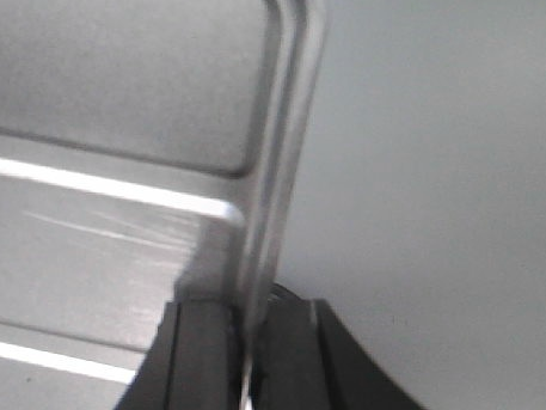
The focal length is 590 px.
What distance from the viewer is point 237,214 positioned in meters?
0.11

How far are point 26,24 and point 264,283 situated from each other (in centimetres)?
6.4

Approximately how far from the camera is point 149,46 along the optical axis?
103 millimetres

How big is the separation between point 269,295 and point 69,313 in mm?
48

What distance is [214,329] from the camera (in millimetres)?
98

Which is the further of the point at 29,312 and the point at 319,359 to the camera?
the point at 29,312

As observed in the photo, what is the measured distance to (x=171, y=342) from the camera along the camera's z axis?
9.4 centimetres

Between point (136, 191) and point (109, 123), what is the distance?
14mm

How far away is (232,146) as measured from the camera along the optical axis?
10.9 centimetres

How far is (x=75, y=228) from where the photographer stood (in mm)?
119

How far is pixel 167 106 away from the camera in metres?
0.11

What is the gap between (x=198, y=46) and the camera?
10.2cm

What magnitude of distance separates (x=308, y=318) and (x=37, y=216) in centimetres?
5.9

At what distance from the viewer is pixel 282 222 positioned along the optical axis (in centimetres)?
11.1

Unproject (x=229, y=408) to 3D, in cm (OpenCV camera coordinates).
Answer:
(-0.6, 2.7, 8.0)

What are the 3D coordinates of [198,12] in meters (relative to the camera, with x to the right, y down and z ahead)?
(-0.013, -0.033, 0.100)

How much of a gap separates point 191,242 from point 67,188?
2.7cm

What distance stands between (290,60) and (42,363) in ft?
0.29

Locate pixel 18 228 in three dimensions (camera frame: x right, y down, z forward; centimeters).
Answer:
(-5.2, 0.5, 12.0)
